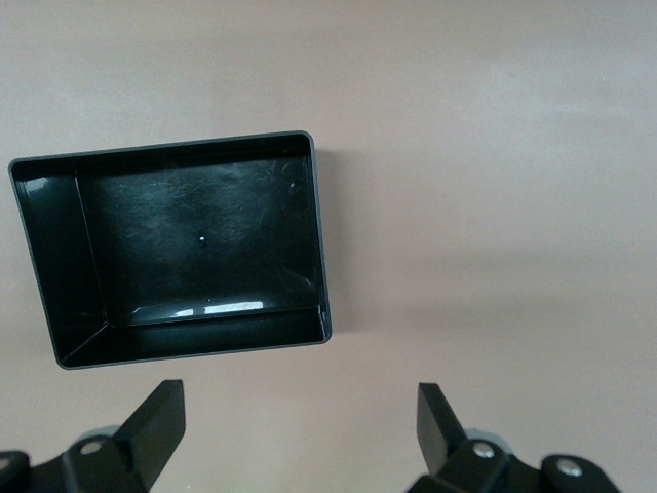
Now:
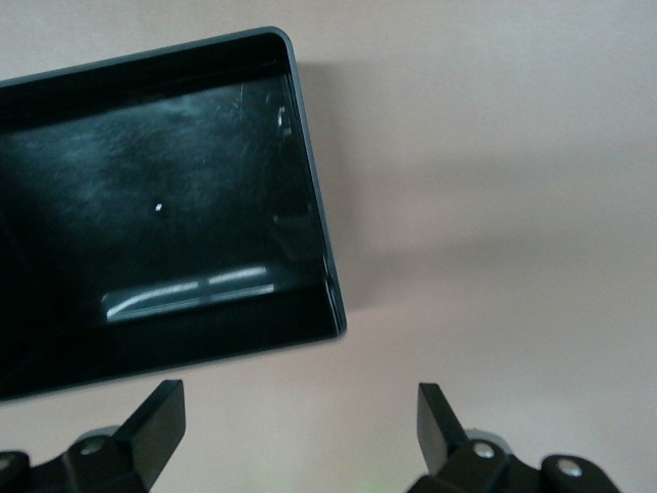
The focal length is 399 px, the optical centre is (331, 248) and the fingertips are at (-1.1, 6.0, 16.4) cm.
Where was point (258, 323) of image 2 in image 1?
[267, 328]
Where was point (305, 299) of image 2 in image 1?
[301, 317]
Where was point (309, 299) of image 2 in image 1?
[304, 317]
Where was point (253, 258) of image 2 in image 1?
[267, 283]
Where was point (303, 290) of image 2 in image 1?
[301, 311]
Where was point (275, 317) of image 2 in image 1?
[280, 325]
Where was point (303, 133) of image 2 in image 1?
[314, 196]
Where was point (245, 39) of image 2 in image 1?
[282, 136]
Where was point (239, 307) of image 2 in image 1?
[251, 318]
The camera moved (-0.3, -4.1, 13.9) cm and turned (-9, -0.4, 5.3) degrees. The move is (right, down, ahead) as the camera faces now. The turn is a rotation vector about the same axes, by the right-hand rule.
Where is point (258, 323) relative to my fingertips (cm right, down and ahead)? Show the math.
In image 1: (267, 328)
Lens distortion: small
Without the rotation = (267, 328) rotated by (9, 0.4, -5.3) degrees = (276, 270)
Disparity in y = 270 − 323 = -53 px
Pixels from centre = 270 − 248 = 22 px
Depth = (focal length × move down − pixels from centre × move ahead) ÷ disparity = (399 × (-4.1) − 22 × 13.9) ÷ (-53) = (-1635.9 − 305.8) ÷ (-53) = -1941.7 ÷ (-53) = 36.6 cm
Right of the camera = (x − centre x) × depth ÷ focal length = (258 − 331) × 36.6 ÷ 399 = -6.7 cm
Down from the camera = (y − centre y) × depth ÷ focal length = (323 − 248) × 36.6 ÷ 399 = 6.9 cm
Offset = (right, down, depth) − fingertips = (-6.7, 6.9, 36.6) − (-1.1, 6.0, 16.4) = (-5.6, 0.9, 20.2) cm
Between the fingers? no
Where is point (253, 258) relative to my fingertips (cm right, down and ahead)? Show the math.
In image 1: (267, 283)
Lens distortion: small
Without the rotation = (267, 283) rotated by (9, 0.4, -5.3) degrees = (271, 226)
Disparity in y = 226 − 258 = -32 px
Pixels from centre = 226 − 248 = -22 px
Depth = (focal length × move down − pixels from centre × move ahead) ÷ disparity = (399 × (-4.1) − (-22) × 13.9) ÷ (-32) = (-1635.9 − (-305.8)) ÷ (-32) = -1330.1 ÷ (-32) = 41.6 cm
Right of the camera = (x − centre x) × depth ÷ focal length = (253 − 331) × 41.6 ÷ 399 = -8.1 cm
Down from the camera = (y − centre y) × depth ÷ focal length = (258 − 248) × 41.6 ÷ 399 = 1.0 cm
Offset = (right, down, depth) − fingertips = (-8.1, 1.0, 41.6) − (-1.1, 6.0, 16.4) = (-7.0, -5.0, 25.2) cm
Between the fingers? no
